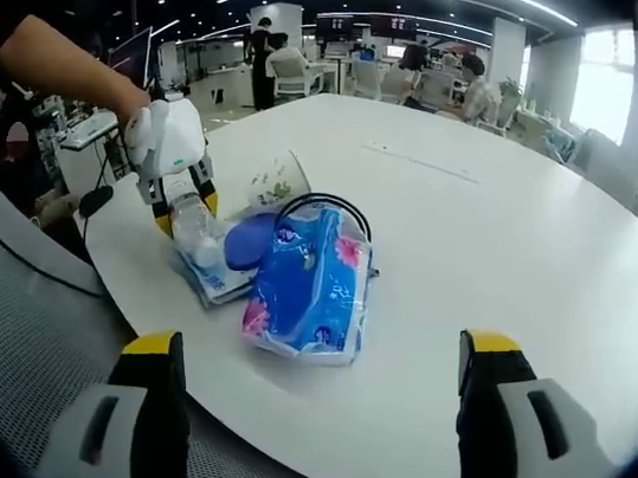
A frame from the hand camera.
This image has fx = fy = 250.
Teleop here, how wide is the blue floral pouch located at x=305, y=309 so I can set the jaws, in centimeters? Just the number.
10.5
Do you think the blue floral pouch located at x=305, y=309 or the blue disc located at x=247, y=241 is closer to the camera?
blue floral pouch
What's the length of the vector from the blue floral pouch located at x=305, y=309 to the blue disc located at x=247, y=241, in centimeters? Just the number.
14.2
